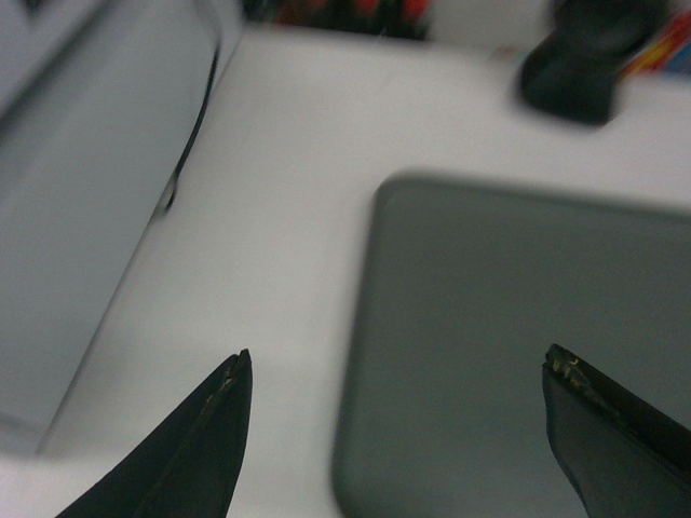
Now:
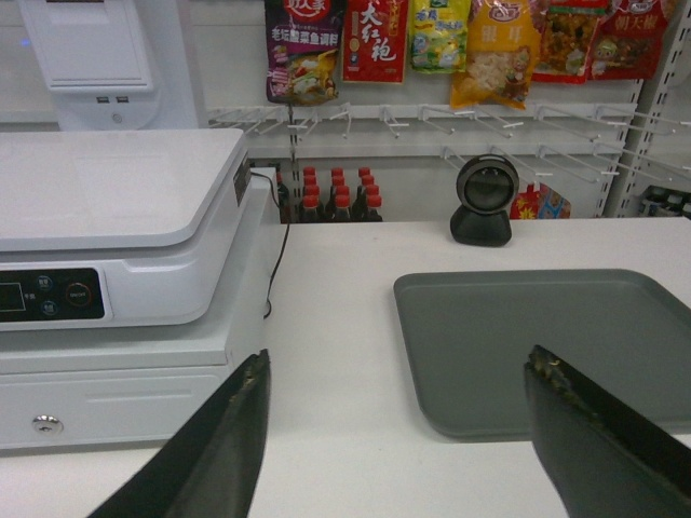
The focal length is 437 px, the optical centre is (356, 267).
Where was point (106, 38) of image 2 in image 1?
out of view
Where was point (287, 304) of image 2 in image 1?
[202, 196]
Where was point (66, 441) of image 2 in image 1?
out of view
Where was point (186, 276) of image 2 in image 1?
out of view
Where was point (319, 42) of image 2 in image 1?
out of view
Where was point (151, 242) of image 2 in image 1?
out of view
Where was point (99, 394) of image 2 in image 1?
out of view
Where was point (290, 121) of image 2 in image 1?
out of view
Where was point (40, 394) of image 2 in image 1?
out of view
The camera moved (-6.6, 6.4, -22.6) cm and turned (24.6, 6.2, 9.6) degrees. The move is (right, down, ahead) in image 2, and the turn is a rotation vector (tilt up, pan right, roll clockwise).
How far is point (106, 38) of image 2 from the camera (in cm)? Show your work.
Match in image 1: out of view, so can't triangulate
Depth by eye ≈ 49.7 cm
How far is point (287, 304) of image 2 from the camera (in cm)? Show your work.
Match in image 1: (202, 196)
Lens distortion: small
With the camera's turn undone = (202, 196) rotated by (-24.6, -6.2, -9.6) degrees = (145, 422)
Parallax in x = 145 − 287 = -142 px
Pixels from centre = 145 − 356 = -211 px
Depth = (focal length × move right − pixels from centre × move ahead) / parallax = (437 × (-6.6) − (-211) × (-22.6)) / (-142) = (-2884.2 − 4768.6) / (-142) = -7652.8 / (-142) = 53.9 cm
